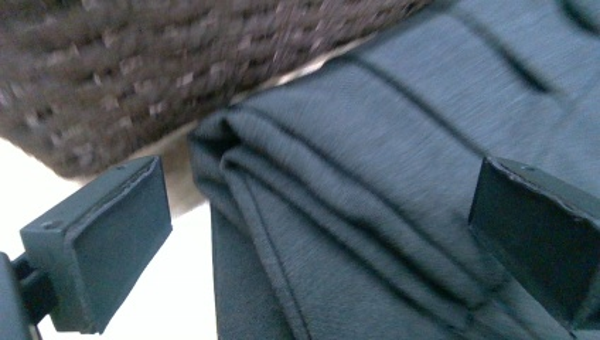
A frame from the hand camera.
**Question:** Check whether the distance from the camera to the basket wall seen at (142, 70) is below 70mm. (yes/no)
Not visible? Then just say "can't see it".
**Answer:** no

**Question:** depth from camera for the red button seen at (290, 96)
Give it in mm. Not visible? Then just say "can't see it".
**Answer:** can't see it

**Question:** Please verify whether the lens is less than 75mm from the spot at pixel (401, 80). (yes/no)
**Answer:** no

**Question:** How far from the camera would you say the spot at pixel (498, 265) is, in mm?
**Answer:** about 94mm

